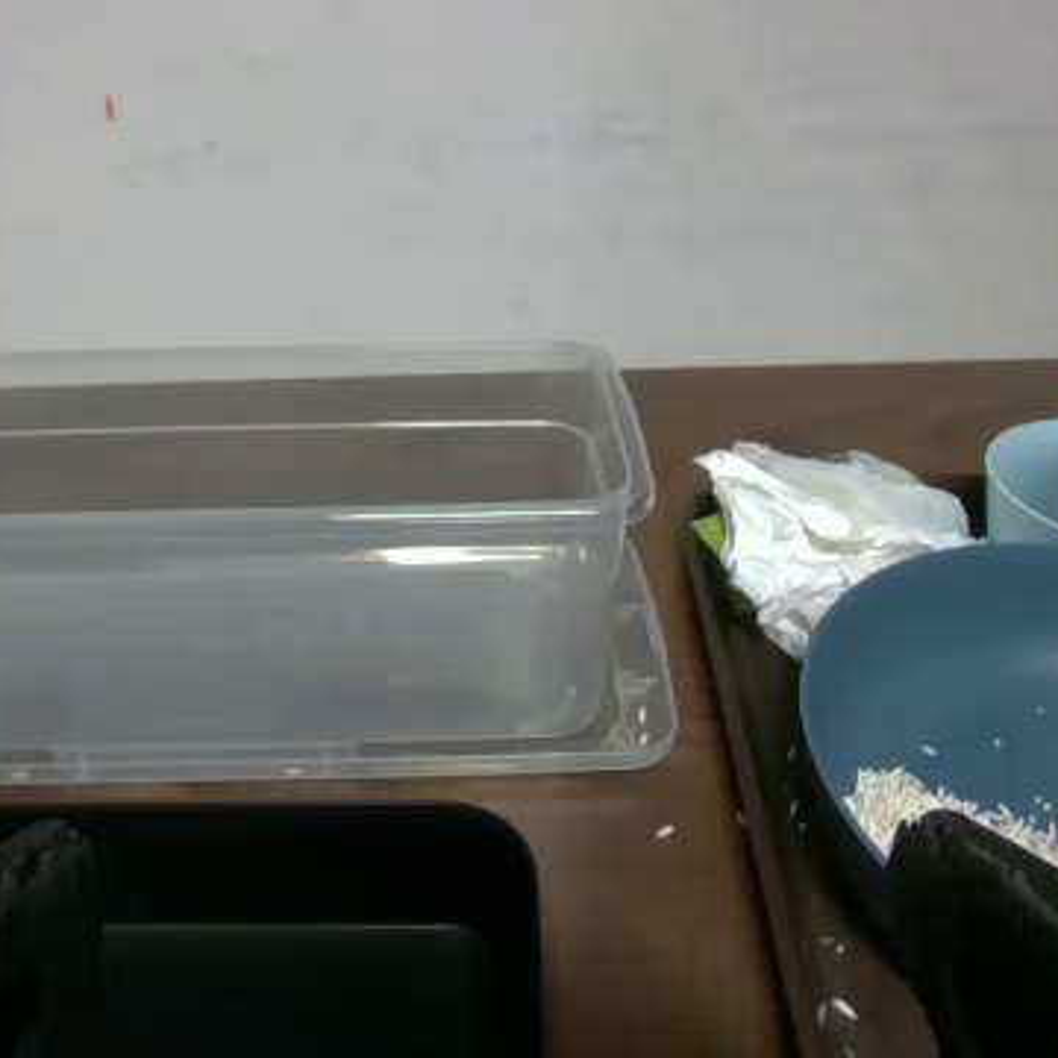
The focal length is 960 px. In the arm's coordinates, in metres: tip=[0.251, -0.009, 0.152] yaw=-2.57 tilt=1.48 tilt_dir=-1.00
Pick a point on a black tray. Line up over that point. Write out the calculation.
Black tray: at (321, 930)
Going straight down, the gripper lands: below the picture
Offset right in the picture ≈ -0.047 m
Offset up in the picture ≈ 0.106 m
Picture right, in the arm's axes = (cos(yaw), sin(yaw)) = (cos(-2.57), sin(-2.57)) = (-0.841, -0.541)
Picture up, in the arm's axes = (-sin(yaw), cos(yaw)) = (0.541, -0.841)
Move = offset right * picture right + offset up * picture up = -0.047 * (-0.841, -0.541) + 0.106 * (0.541, -0.841) = (0.097, -0.064) m
Target = tip + move = (0.251, -0.009) + (0.097, -0.064) = (0.348, -0.073) m
Length of the move = sqrt(0.097^2 + (-0.064)^2) = 0.116 m
Lined up before the move (within 0.02 m)? 0.116 >= 0.02, so no
